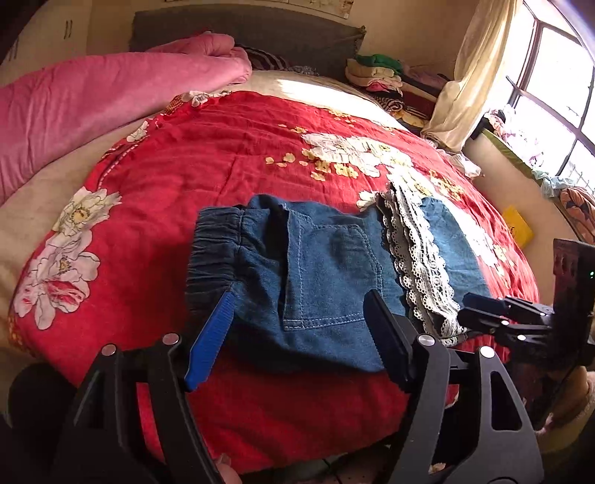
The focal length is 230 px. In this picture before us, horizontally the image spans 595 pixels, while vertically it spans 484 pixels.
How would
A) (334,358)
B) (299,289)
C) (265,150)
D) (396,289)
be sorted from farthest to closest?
(265,150) → (396,289) → (299,289) → (334,358)

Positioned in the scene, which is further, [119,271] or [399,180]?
[399,180]

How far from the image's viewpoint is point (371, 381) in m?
0.161

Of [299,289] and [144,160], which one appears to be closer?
[299,289]

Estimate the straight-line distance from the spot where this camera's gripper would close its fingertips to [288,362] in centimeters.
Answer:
4.6

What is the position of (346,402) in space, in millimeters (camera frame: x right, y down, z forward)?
(40, 134, 148)

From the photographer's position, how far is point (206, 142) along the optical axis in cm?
32.7

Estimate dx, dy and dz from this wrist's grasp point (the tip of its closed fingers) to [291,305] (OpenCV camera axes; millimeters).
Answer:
(-3, 9, 14)

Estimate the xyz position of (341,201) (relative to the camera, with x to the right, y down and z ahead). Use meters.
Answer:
(0.060, -0.048, 0.304)

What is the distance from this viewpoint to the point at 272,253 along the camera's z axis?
6.37 inches

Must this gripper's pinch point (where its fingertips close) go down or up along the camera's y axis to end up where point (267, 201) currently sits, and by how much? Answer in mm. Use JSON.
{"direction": "up", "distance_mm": 65}

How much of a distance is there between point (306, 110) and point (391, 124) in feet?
1.311

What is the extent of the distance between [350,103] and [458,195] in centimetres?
71.4

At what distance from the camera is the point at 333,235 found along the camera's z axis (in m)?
0.216

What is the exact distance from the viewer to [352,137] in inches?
20.18

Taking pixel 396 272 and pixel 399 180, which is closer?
pixel 396 272

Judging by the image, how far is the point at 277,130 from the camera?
1.347 feet

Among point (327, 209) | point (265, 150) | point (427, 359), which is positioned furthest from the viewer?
point (265, 150)

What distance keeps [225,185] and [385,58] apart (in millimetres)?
1956

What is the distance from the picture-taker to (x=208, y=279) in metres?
0.141

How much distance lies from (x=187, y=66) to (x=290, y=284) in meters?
0.724

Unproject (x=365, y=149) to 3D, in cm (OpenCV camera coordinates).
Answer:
(15.0, -19.1, 45.7)

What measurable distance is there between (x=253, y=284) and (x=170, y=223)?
0.131 m

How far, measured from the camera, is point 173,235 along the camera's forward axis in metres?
0.199

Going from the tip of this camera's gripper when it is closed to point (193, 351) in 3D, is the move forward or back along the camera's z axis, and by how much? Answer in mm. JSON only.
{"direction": "back", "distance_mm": 65}

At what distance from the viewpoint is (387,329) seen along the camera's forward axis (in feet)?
0.269

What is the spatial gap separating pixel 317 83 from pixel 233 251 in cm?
140.5
